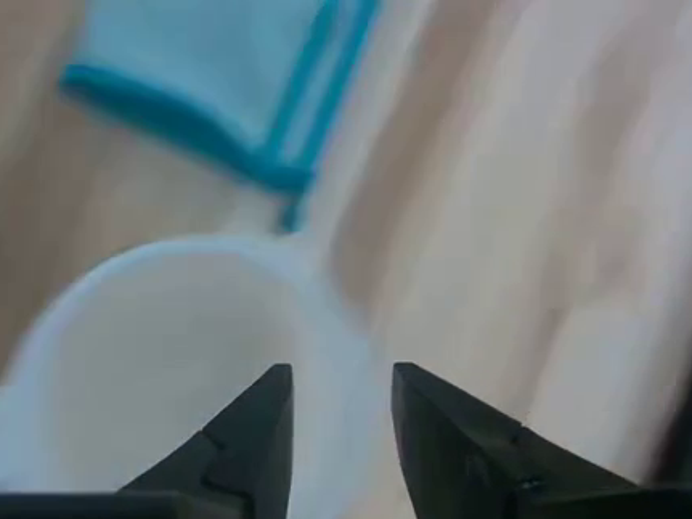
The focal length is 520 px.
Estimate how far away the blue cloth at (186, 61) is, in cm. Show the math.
Real size ≈ 9.4 cm
Opposite edges: (85, 25), (334, 115)
Size in pixels = √((334 - 85)² + (115 - 25)²) = 265 px
Depth = focal length × real size / size in pixels = 520 × 9.4 / 265 = 18.4 cm
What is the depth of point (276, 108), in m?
0.193
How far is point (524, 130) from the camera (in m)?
0.246
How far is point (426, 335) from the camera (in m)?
0.240
